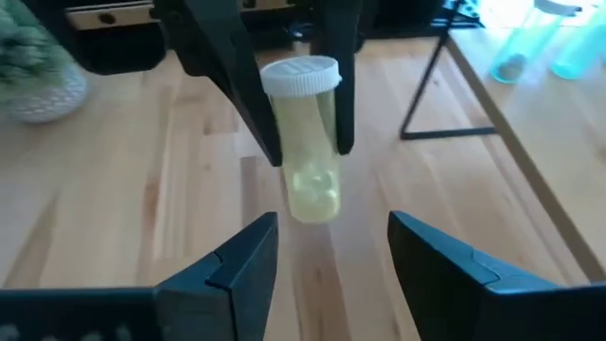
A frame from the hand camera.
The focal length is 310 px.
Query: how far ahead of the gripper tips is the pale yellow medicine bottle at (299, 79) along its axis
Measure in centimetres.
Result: 0.9 cm.
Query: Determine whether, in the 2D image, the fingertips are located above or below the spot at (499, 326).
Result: Above.
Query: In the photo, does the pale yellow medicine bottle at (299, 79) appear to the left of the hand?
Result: Yes.
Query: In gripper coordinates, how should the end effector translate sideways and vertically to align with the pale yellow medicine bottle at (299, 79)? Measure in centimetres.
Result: Left by 1.4 cm / up by 4.8 cm.
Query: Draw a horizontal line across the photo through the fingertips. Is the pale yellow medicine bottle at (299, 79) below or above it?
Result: Above.
